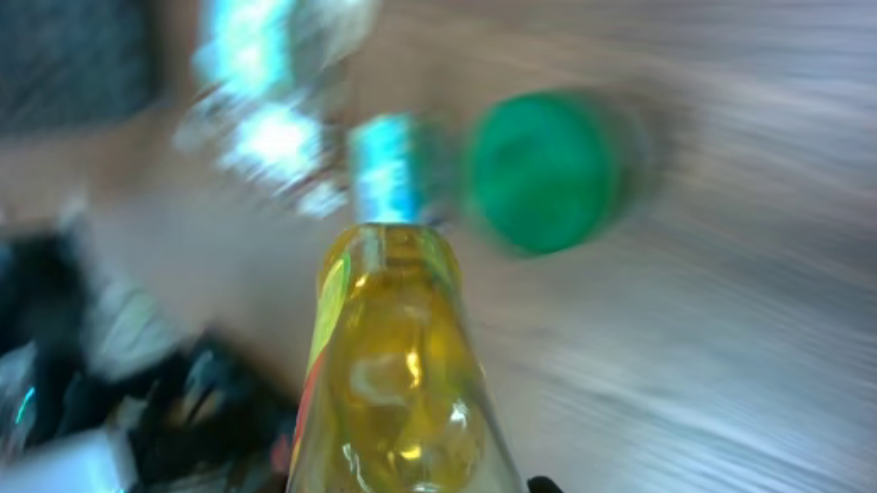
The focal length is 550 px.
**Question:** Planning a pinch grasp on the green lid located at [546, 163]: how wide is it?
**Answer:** 0.064 meters

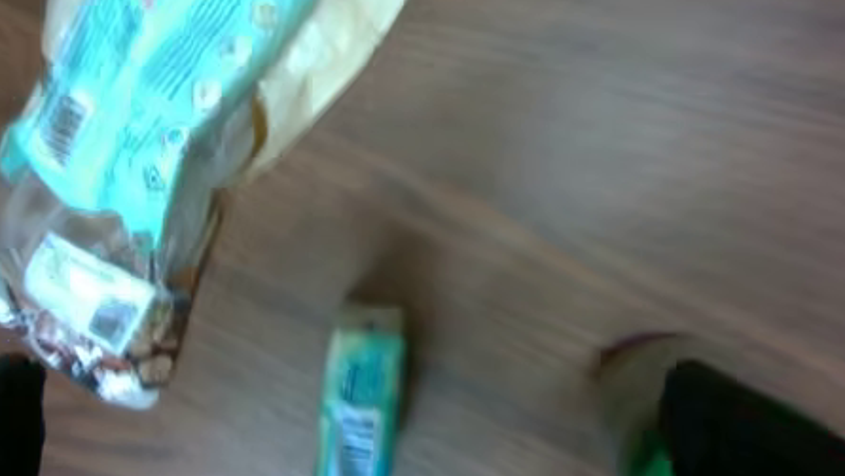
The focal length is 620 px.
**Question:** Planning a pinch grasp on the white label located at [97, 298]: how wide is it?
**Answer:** 0.050 meters

